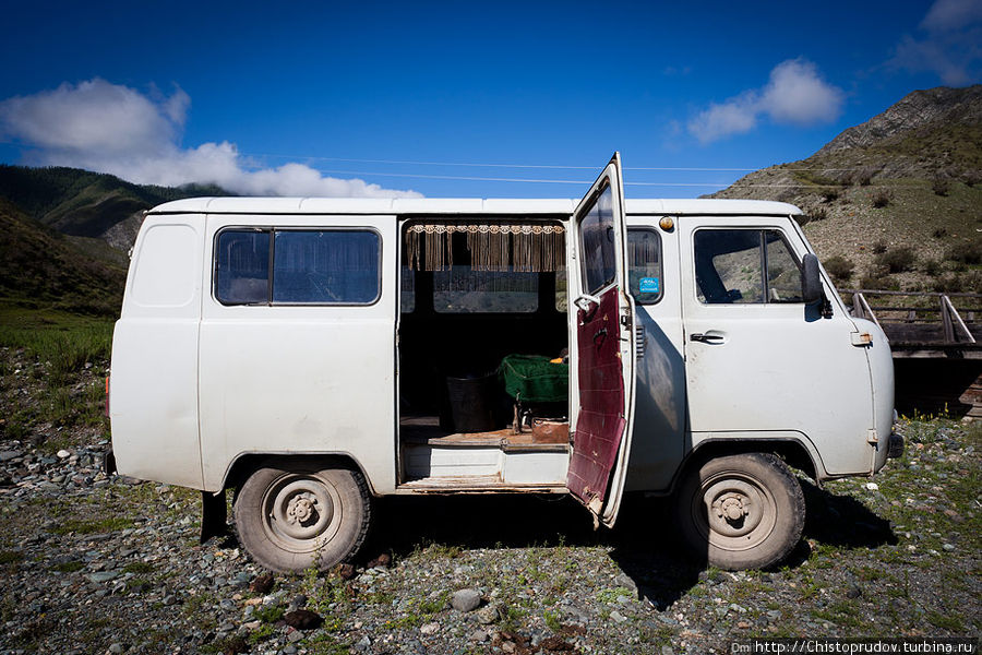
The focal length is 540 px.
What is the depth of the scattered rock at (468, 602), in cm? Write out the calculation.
Edge pixels: (450, 600), (482, 600)
True size ≈ 22.3 cm
Apparent size = 482 − 450 = 32 px
Depth = focal length × true size / apparent size = 540 × 22.3 / 32 = 376.3 cm
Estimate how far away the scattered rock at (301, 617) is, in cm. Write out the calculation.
Edge pixels: (283, 619), (323, 620)
True size ≈ 26.9 cm
Apparent size = √((323 − 283)² + (620 − 619)²) = 40 px
Depth = focal length × true size / apparent size = 540 × 26.9 / 40 = 363.1 cm
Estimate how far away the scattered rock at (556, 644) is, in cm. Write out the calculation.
Edge pixels: (538, 646), (574, 646)
True size ≈ 22.6 cm
Apparent size = 574 − 538 = 36 px
Depth = focal length × true size / apparent size = 540 × 22.6 / 36 = 339.0 cm
